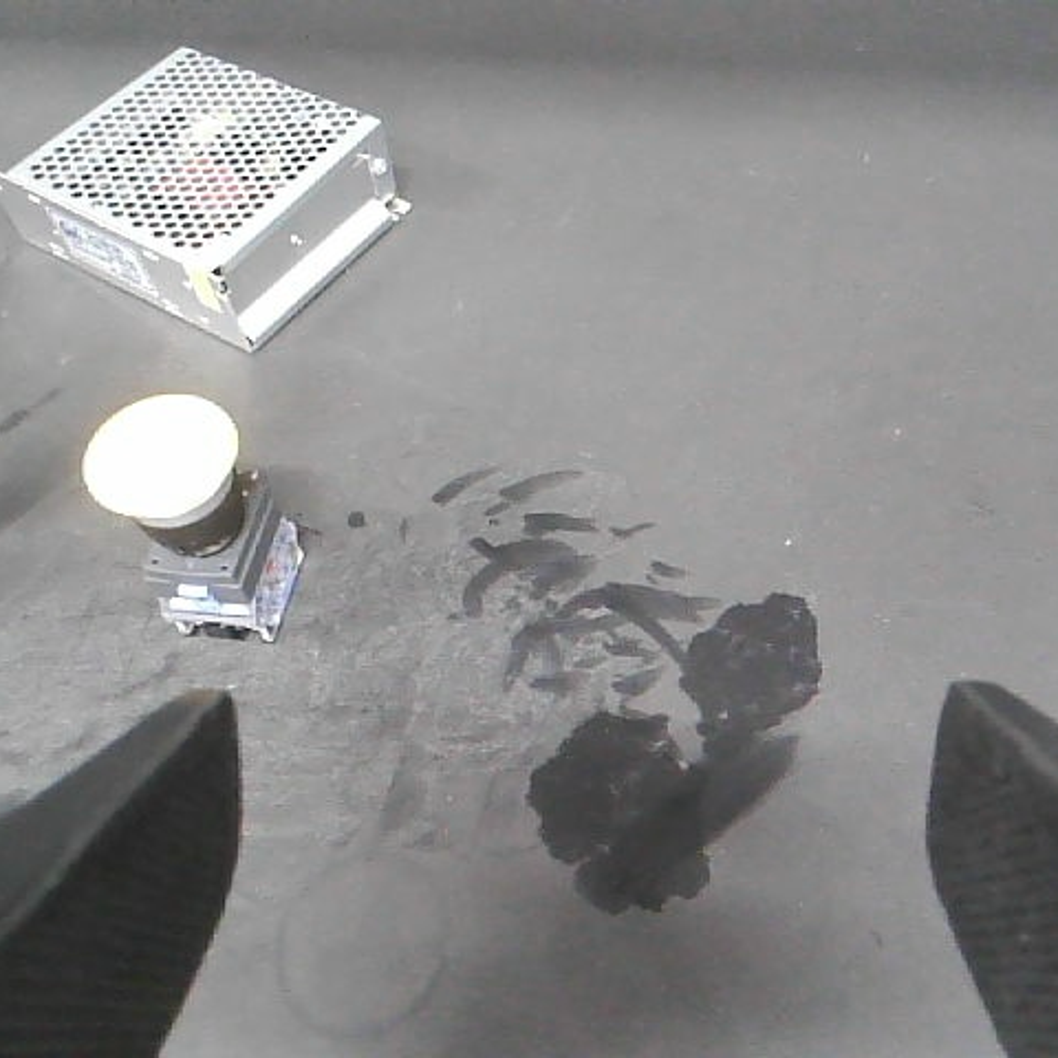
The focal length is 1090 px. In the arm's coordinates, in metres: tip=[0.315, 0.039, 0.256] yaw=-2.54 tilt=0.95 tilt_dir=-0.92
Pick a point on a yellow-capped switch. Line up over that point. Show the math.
Yellow-capped switch: pixel (197, 512)
Where the gripper would land: (617, 1021)
Offset right in the picture ≈ -0.108 m
Offset up in the picture ≈ 0.114 m
Picture right, in the arm's axes = (cos(yaw), sin(yaw)) = (cos(-2.54), sin(-2.54)) = (-0.824, -0.566)
Picture up, in the arm's axes = (-sin(yaw), cos(yaw)) = (0.566, -0.824)
Move = offset right · picture right + offset up · picture up = -0.108 · (-0.824, -0.566) + 0.114 · (0.566, -0.824) = (0.154, -0.033) m
Target = tip + move = (0.315, 0.039) + (0.154, -0.033) = (0.469, 0.006) m
Length of the move = √(0.154² + (-0.033)²) = 0.157 m
Already lined up (within 0.02 m)? 0.157 ≥ 0.02, so no
